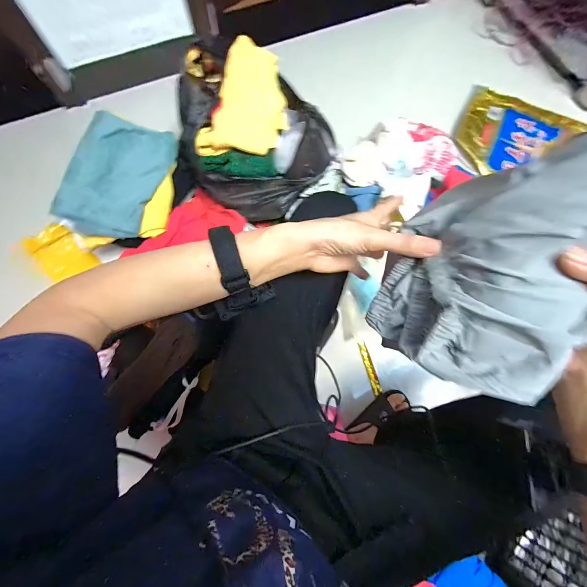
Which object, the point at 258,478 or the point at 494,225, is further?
the point at 258,478

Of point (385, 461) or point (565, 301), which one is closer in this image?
point (565, 301)

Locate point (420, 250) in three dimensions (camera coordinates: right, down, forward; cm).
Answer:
(11.3, -3.8, 25.6)

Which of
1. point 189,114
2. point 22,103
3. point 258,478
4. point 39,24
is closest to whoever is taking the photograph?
point 258,478

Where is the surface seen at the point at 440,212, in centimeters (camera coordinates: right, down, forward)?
(13.1, -7.2, 25.6)

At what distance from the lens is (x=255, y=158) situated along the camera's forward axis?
0.62 meters

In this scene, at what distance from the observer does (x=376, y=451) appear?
402mm

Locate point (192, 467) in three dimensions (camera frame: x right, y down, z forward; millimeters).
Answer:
(-114, 195, 312)

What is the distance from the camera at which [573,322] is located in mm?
204

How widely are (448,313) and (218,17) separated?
1.20 m

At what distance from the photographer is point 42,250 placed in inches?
29.77

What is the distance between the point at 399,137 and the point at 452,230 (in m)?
0.70

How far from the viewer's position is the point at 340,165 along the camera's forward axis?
2.567 feet

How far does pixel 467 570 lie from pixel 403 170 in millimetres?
913

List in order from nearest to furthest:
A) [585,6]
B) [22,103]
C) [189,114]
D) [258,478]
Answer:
[258,478] < [189,114] < [22,103] < [585,6]

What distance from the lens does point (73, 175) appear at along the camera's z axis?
58.3 cm

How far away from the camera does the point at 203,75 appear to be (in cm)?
63.9

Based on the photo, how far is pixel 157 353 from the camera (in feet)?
1.88

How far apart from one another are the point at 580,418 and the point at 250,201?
2.081ft

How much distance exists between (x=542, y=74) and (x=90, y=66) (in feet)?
5.28

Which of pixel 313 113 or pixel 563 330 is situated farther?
pixel 313 113

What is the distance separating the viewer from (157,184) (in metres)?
0.64

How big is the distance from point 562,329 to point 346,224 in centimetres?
18.3
